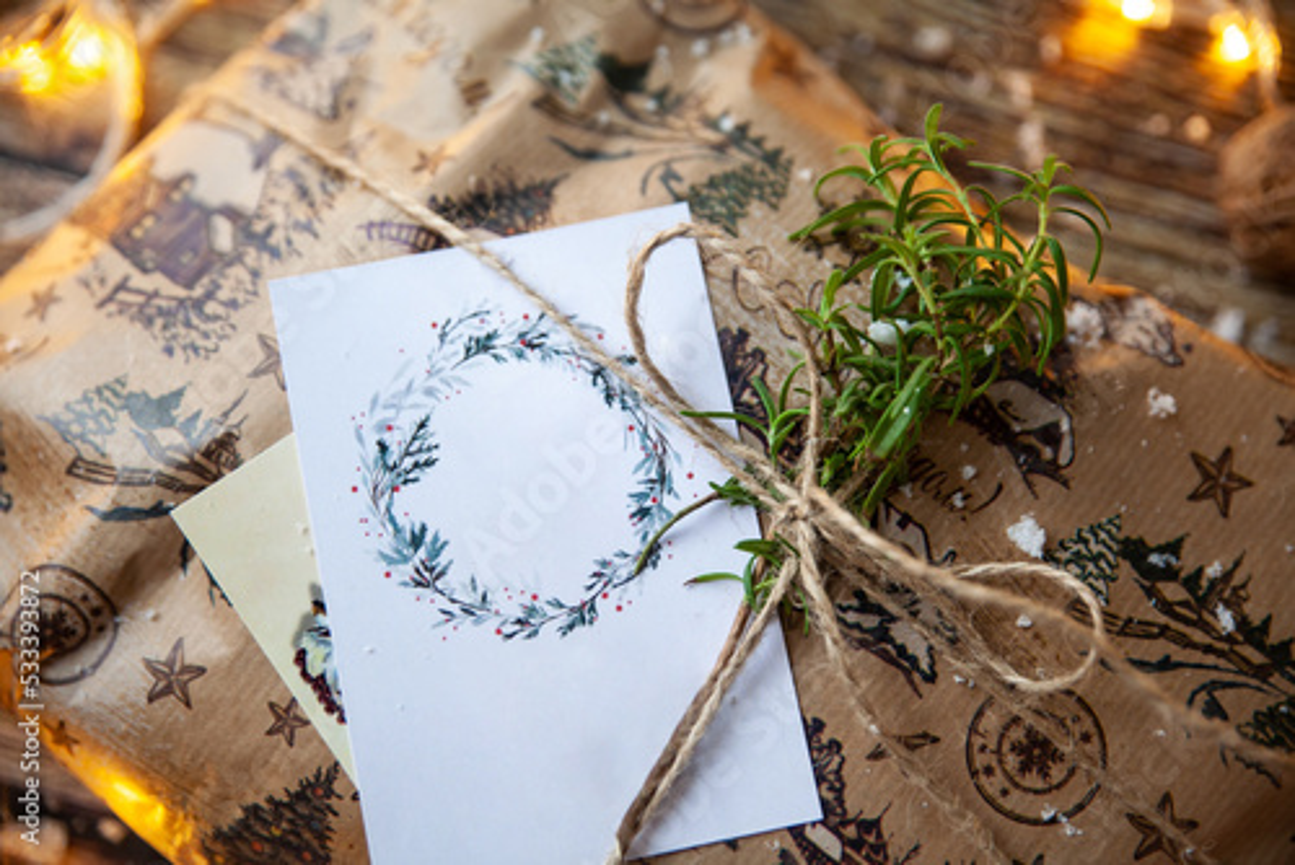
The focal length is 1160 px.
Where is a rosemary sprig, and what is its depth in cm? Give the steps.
Location: (912, 314)
Edge pixels: (736, 578), (1047, 159)
Size in the image = sqrt((1047 - 736)**2 + (578 - 159)**2) = 522 px
Physical size ~ 10.5 cm
Depth = focal length * physical size / size in the image = 1160 * 10.5 / 522 = 23.3 cm
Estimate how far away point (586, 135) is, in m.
0.264
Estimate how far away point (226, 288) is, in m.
0.253
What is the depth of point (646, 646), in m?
0.234
